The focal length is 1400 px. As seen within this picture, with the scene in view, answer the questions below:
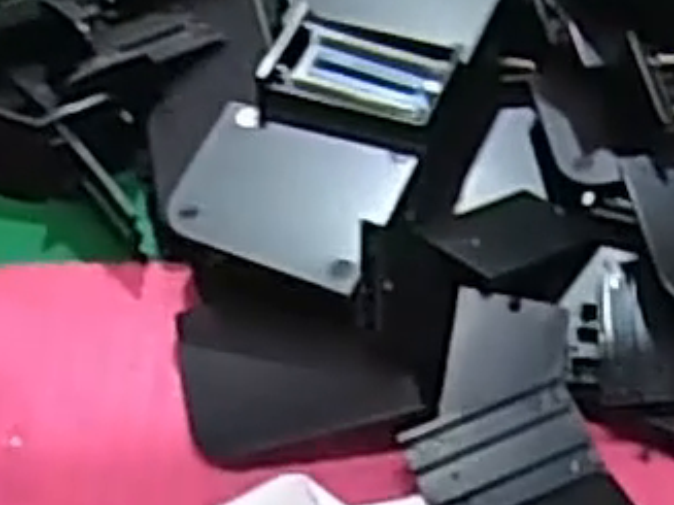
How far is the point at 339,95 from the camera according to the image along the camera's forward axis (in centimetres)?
47.7

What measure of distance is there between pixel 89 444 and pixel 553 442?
0.15m

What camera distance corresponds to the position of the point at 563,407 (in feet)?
1.40

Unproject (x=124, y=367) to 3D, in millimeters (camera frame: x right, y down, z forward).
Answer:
(-69, 38, 472)

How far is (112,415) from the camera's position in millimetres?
459

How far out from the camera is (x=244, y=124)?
1.574 feet

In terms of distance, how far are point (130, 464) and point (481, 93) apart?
17.4cm

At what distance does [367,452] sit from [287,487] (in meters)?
0.03

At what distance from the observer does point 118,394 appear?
0.46 meters

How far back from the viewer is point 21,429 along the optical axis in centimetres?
45.7

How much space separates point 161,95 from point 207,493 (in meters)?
0.17

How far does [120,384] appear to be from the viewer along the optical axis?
1.532 ft

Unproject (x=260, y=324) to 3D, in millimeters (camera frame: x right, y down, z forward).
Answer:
(-24, 23, 459)

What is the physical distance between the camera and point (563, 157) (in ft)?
1.56

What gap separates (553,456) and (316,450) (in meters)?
0.07

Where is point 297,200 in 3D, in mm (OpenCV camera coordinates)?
(-12, -17, 456)

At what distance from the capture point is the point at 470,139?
1.617ft

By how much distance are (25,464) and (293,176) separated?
12.3 centimetres
